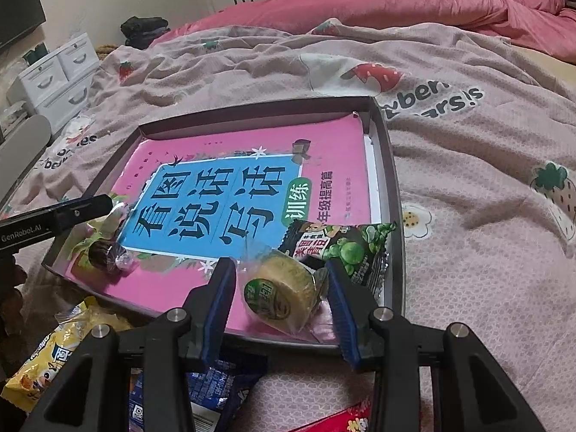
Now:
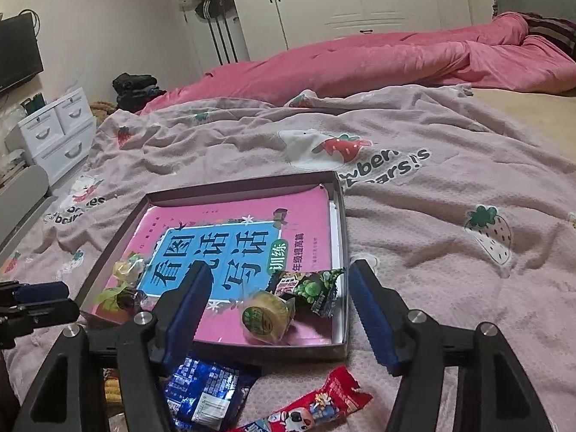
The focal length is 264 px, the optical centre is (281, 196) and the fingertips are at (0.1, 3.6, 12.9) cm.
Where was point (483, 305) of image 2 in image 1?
[557, 291]
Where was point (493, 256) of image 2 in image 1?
[562, 228]
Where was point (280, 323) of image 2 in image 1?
[302, 305]
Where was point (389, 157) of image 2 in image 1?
[437, 89]
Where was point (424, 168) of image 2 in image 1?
[480, 107]
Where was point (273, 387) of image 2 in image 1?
[284, 392]
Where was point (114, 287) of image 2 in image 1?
[88, 240]
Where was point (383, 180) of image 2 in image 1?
[431, 115]
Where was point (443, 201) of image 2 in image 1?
[509, 148]
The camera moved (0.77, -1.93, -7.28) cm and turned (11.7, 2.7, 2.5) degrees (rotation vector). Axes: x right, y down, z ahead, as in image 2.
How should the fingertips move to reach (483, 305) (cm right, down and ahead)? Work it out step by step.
Same point in image 1: (557, 291)
Lens distortion: too large to triangulate
Depth ≈ 15.4 cm
Right of the camera ≈ 16.3 cm
Down from the camera ≈ 8.8 cm
Offset = (right, down, depth) − fingertips = (16.3, 8.8, 15.4) − (0.1, 3.6, 12.9) = (16.2, 5.2, 2.5) cm
If I closed now, would that point be between the fingertips? no
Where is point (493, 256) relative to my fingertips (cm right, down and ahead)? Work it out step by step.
Same point in image 1: (562, 228)
Lens distortion: too large to triangulate
Depth ≈ 19.1 cm
Right of the camera ≈ 20.7 cm
Down from the camera ≈ 5.9 cm
Offset = (right, down, depth) − fingertips = (20.7, 5.9, 19.1) − (0.1, 3.6, 12.9) = (20.6, 2.3, 6.2) cm
If I closed now, would that point be between the fingertips? no
